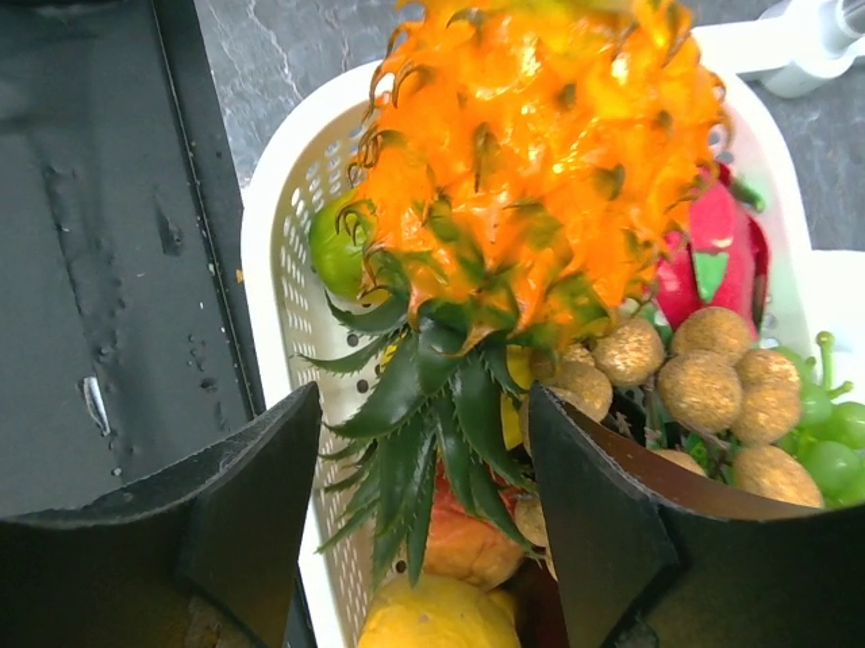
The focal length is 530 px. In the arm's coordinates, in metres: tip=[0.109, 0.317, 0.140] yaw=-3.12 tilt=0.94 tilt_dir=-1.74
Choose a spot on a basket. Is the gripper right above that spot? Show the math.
Basket: pixel (277, 243)
Where the gripper would land: (416, 396)
Error right in the picture ≈ -0.041 m
Error up in the picture ≈ 0.052 m
Picture right, in the arm's axes = (cos(yaw), sin(yaw)) = (cos(-3.12), sin(-3.12)) = (-1.000, -0.022)
Picture up, in the arm's axes = (-sin(yaw), cos(yaw)) = (0.022, -1.000)
Move = error right · picture right + error up · picture up = -0.041 · (-1.000, -0.022) + 0.052 · (0.022, -1.000) = (0.042, -0.051) m
New position = tip + move = (0.109, 0.317) + (0.042, -0.051) = (0.151, 0.266) m
Length of the move = √(0.042² + (-0.051)²) = 0.066 m
Lined up (within 0.02 m)? 0.066 ≥ 0.02, so no
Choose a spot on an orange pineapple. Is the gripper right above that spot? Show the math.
Orange pineapple: pixel (541, 162)
Where the gripper would land: (416, 396)
Error right in the picture ≈ 0.016 m
Error up in the picture ≈ 0.054 m
Picture right, in the arm's axes = (cos(yaw), sin(yaw)) = (cos(-3.12), sin(-3.12)) = (-1.000, -0.022)
Picture up, in the arm's axes = (-sin(yaw), cos(yaw)) = (0.022, -1.000)
Move = error right · picture right + error up · picture up = 0.016 · (-1.000, -0.022) + 0.054 · (0.022, -1.000) = (-0.015, -0.054) m
New position = tip + move = (0.109, 0.317) + (-0.015, -0.054) = (0.094, 0.263) m
Length of the move = √((-0.015)² + (-0.054)²) = 0.056 m
Lined up (within 0.02 m)? 0.056 ≥ 0.02, so no
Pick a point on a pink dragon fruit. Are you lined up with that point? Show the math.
Pink dragon fruit: pixel (710, 249)
Where the gripper would land: (416, 396)
Error right in the picture ≈ 0.119 m
Error up in the picture ≈ 0.051 m
Picture right, in the arm's axes = (cos(yaw), sin(yaw)) = (cos(-3.12), sin(-3.12)) = (-1.000, -0.022)
Picture up, in the arm's axes = (-sin(yaw), cos(yaw)) = (0.022, -1.000)
Move = error right · picture right + error up · picture up = 0.119 · (-1.000, -0.022) + 0.051 · (0.022, -1.000) = (-0.118, -0.054) m
New position = tip + move = (0.109, 0.317) + (-0.118, -0.054) = (-0.009, 0.263) m
Length of the move = √((-0.118)² + (-0.054)²) = 0.130 m
Lined up (within 0.02 m)? 0.130 ≥ 0.02, so no
